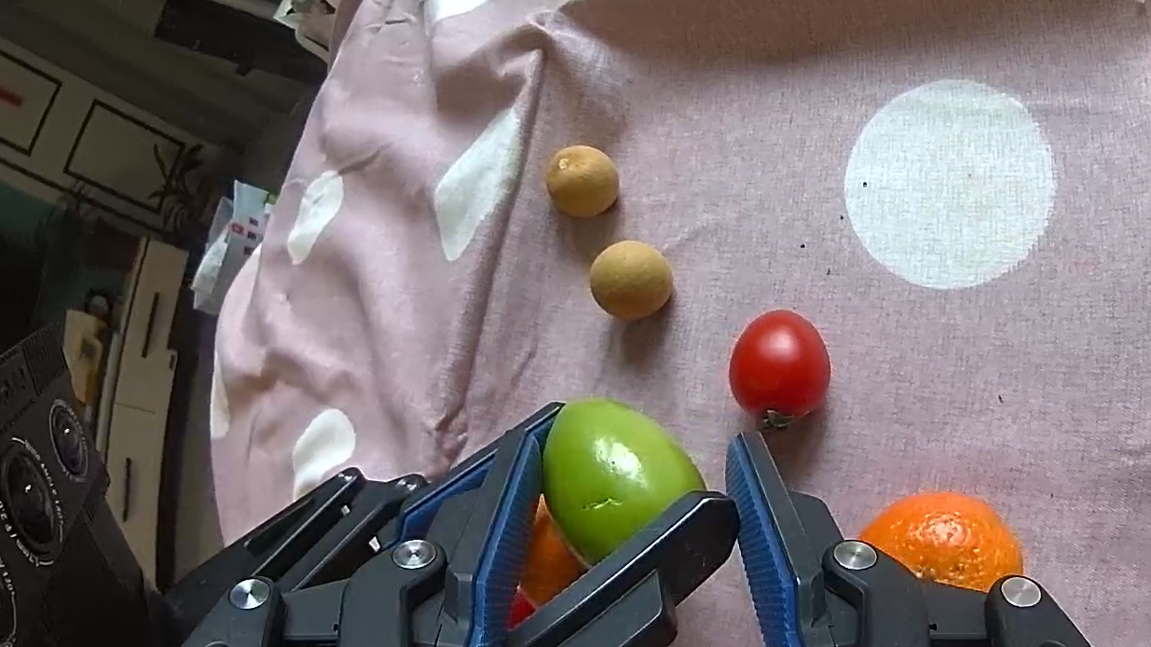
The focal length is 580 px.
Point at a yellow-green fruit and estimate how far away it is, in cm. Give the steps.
Pixel: (628, 272)
Edges: (602, 251), (659, 309)
Apparent size = sqrt((659 - 602)^2 + (309 - 251)^2) = 81 px
True size: about 2.6 cm
Distance = focal length * true size / apparent size = 580 * 2.6 / 81 = 18.6 cm
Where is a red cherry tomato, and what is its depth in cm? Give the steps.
Pixel: (778, 361)
Edges: (754, 319), (802, 415)
Apparent size = sqrt((802 - 754)^2 + (415 - 319)^2) = 107 px
True size: about 2.8 cm
Distance = focal length * true size / apparent size = 580 * 2.8 / 107 = 15.2 cm
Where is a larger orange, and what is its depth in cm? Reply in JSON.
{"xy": [950, 538], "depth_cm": 9.7}
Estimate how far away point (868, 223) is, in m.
0.161
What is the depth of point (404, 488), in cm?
13.0
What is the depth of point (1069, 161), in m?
0.127
